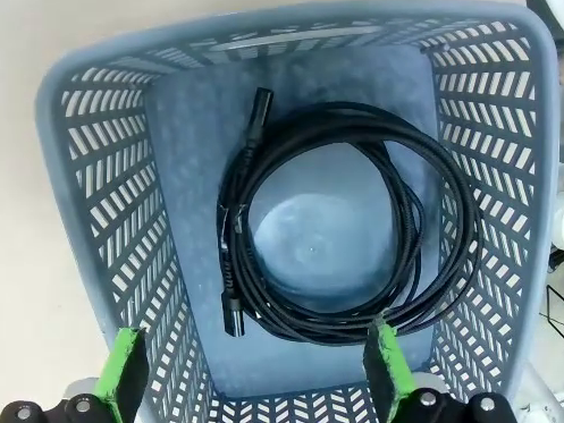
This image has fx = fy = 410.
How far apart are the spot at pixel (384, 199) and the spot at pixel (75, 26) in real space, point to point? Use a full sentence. The Euclidean distance from the spot at pixel (384, 199) to the spot at pixel (75, 26) measures 25.5 centimetres.
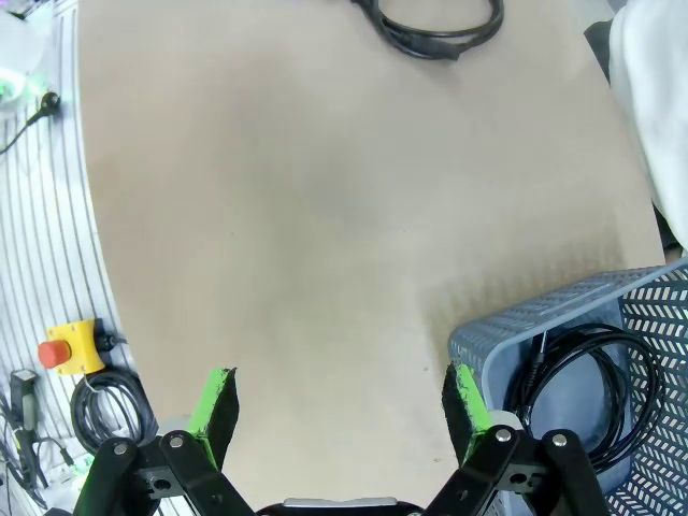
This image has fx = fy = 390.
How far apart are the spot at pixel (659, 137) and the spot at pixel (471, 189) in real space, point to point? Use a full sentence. The Euclidean distance from the spot at pixel (659, 137) to the spot at pixel (471, 189) measures 24.3 centimetres.
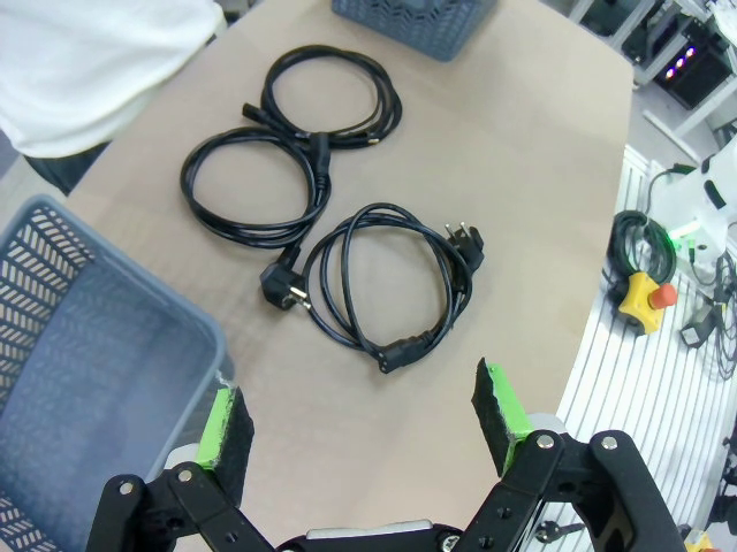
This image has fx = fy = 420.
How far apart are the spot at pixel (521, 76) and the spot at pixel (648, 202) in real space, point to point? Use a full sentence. The Euclidean distance from the spot at pixel (521, 76) to the spot at pixel (648, 202) measures 39.6 centimetres.
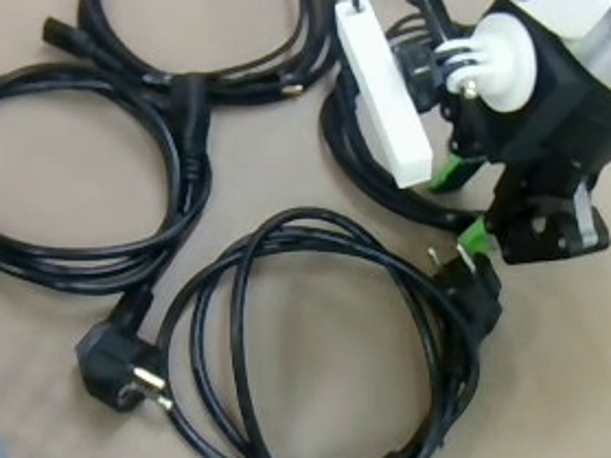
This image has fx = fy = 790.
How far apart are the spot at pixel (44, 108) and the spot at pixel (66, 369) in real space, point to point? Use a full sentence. The Euclidean distance from the spot at pixel (44, 108) to the spot at pixel (66, 369) measures 16.2 centimetres.
